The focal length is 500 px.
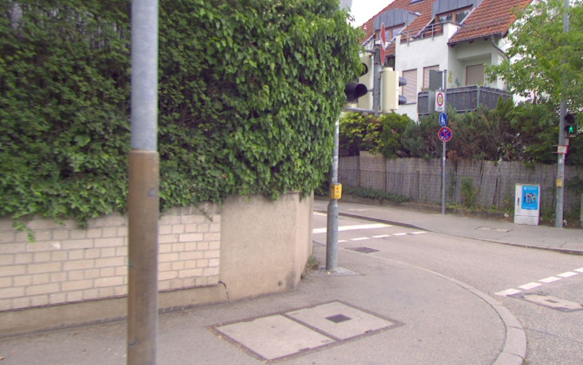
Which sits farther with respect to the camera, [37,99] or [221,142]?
[221,142]

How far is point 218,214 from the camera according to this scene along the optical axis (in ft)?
16.1

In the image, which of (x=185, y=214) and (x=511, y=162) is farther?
(x=511, y=162)

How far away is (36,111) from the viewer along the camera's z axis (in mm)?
3788

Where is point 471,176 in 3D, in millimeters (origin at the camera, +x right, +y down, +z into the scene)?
(5399, -158, 14887)

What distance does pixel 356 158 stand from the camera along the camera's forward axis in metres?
18.6

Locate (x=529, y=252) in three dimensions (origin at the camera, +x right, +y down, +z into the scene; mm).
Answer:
(4467, 1267, 9292)

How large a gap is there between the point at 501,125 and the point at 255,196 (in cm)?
1156

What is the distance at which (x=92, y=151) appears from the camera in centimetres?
405

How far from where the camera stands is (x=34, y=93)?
384cm

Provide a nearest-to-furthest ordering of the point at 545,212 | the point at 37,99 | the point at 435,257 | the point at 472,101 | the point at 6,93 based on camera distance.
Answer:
the point at 6,93 → the point at 37,99 → the point at 435,257 → the point at 545,212 → the point at 472,101

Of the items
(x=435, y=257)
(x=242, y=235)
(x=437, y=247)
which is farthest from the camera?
(x=437, y=247)

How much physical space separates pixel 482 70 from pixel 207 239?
57.3 ft

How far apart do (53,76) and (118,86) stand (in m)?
0.48

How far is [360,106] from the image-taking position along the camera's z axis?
718 cm

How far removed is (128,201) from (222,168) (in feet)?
3.11

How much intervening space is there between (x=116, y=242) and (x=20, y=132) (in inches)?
44.5

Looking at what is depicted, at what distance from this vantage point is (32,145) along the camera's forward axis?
386 centimetres

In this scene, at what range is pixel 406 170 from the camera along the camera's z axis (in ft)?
54.9

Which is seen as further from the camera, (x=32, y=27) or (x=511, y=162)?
(x=511, y=162)

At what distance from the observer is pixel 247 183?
16.5ft

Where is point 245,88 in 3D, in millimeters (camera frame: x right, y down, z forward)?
(-443, -884, 4902)

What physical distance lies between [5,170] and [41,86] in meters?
0.65
